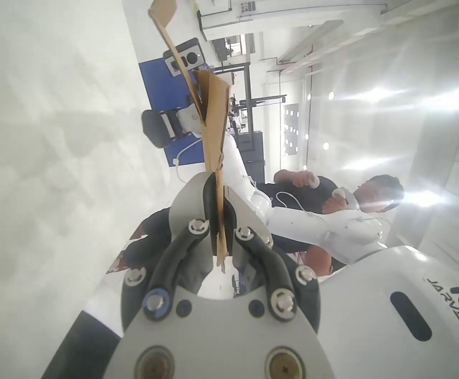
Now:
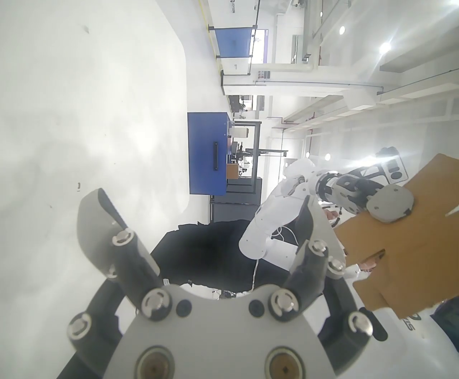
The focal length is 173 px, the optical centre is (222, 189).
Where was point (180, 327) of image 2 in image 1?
on the gripper
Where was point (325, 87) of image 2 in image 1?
[322, 12]
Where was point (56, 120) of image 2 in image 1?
out of view
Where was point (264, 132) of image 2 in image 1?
[258, 78]
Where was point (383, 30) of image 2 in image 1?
out of view
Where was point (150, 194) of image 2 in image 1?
[88, 185]
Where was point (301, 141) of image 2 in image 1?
[301, 82]
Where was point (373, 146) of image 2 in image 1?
[380, 78]
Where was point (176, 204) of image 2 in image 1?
[149, 185]
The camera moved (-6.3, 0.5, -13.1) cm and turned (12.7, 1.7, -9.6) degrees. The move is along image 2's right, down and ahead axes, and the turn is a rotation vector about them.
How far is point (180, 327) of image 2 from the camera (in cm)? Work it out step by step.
Match in image 1: it moves with the camera, so can't triangulate
Depth by eye ≈ 5.0 cm
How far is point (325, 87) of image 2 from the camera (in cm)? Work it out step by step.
Match in image 1: (322, 12)
Lens distortion: too large to triangulate
Depth by eye ≈ 559.7 cm
